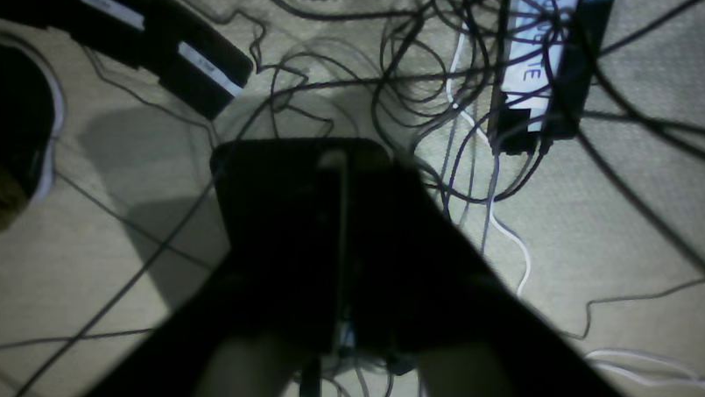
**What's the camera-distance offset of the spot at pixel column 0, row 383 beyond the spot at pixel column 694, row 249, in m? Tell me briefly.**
Roughly 0.472 metres farther from the camera.

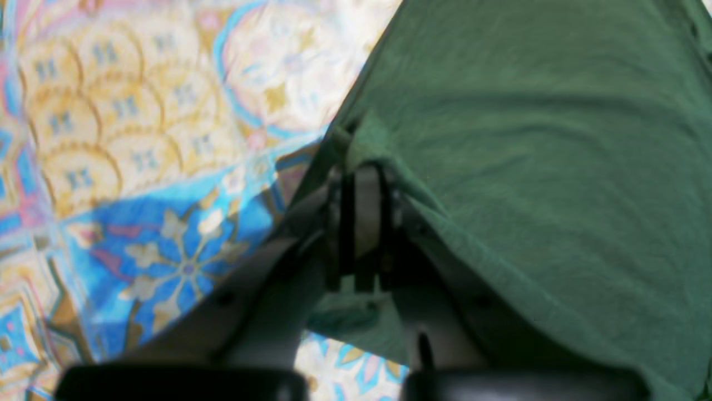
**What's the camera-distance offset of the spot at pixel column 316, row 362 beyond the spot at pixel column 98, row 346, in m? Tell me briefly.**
Roughly 0.035 metres farther from the camera.

